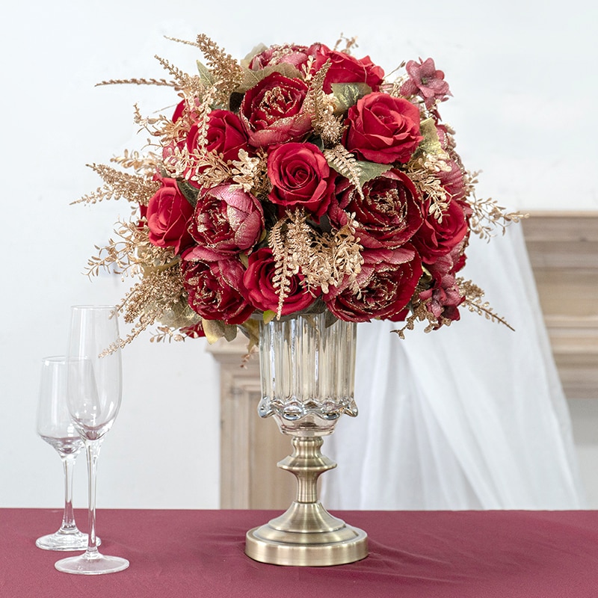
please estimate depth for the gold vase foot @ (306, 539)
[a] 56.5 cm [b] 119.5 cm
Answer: b
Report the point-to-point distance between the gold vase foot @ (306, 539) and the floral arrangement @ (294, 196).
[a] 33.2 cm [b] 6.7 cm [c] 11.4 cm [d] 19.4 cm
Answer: a
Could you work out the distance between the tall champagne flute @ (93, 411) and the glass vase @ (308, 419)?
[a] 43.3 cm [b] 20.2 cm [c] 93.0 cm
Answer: b
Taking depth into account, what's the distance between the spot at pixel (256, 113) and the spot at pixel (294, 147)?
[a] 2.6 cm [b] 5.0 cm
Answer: b
